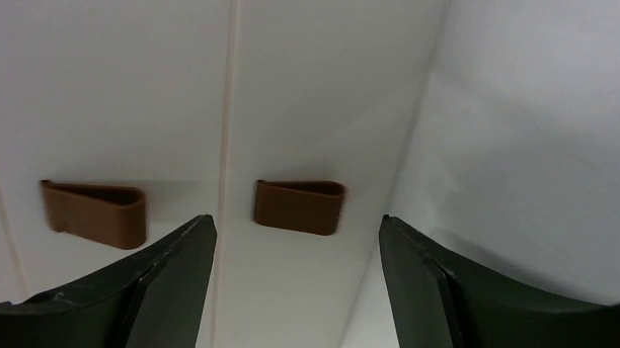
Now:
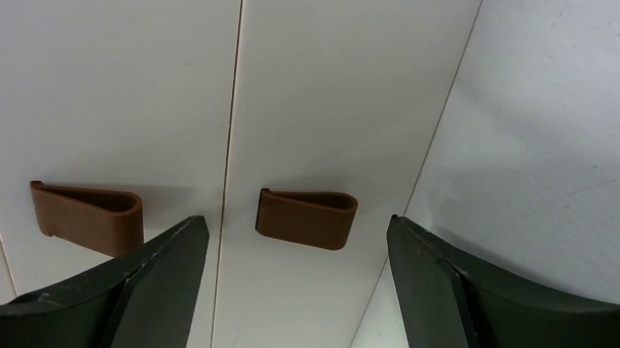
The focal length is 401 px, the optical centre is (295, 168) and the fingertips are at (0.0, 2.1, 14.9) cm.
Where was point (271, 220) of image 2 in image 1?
[267, 209]
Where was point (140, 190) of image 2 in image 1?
[143, 185]
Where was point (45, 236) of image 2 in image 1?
[54, 232]
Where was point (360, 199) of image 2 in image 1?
[348, 186]
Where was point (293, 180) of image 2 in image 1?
[285, 170]
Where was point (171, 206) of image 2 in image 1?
[173, 199]
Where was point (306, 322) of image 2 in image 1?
[304, 309]
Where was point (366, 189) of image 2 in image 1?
[354, 175]
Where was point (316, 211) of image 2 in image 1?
[308, 199]
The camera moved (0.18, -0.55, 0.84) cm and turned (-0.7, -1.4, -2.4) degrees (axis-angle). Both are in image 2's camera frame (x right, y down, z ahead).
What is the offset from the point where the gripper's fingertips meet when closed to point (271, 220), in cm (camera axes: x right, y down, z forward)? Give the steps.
Same point in image 1: (267, 209)
Lens distortion: small
With the camera's turn undone = (267, 209) rotated by (0.7, 1.4, 2.4) degrees = (275, 203)
Shift in y = 203 - 220 = -17 px
Pixels from centre = 203 - 168 = 35 px
Depth = (focal length * move down - pixels from centre * move ahead) / shift = (401 * (-0.55) - 35 * 0.84) / (-17) = (-220.55 - 29.4) / (-17) = -249.95 / (-17) = 14.7 cm
Right of the camera = (x - centre x) * depth / focal length = (271 - 295) * 14.7 / 401 = -0.9 cm
Down from the camera = (y - centre y) * depth / focal length = (220 - 168) * 14.7 / 401 = 1.9 cm
From the fingertips = (right, down, depth) - fingertips = (-0.9, 1.9, 14.7) - (0.0, 2.1, 14.9) = (-0.9, -0.2, -0.2) cm
If I closed now, would that point be between the fingertips? yes
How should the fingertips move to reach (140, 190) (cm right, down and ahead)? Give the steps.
Same point in image 1: (143, 185)
Lens distortion: small
With the camera's turn undone = (143, 185) rotated by (0.7, 1.4, 2.4) degrees = (154, 174)
Shift in y = 174 - 190 = -16 px
Pixels from centre = 174 - 168 = 6 px
Depth = (focal length * move down - pixels from centre * move ahead) / shift = (401 * (-0.55) - 6 * 0.84) / (-16) = (-220.55 - 5.04) / (-16) = -225.59 / (-16) = 14.1 cm
Right of the camera = (x - centre x) * depth / focal length = (140 - 295) * 14.1 / 401 = -5.5 cm
Down from the camera = (y - centre y) * depth / focal length = (190 - 168) * 14.1 / 401 = 0.8 cm
From the fingertips = (right, down, depth) - fingertips = (-5.5, 0.8, 14.1) - (0.0, 2.1, 14.9) = (-5.5, -1.3, -0.8) cm
If I closed now, would that point be between the fingertips? no
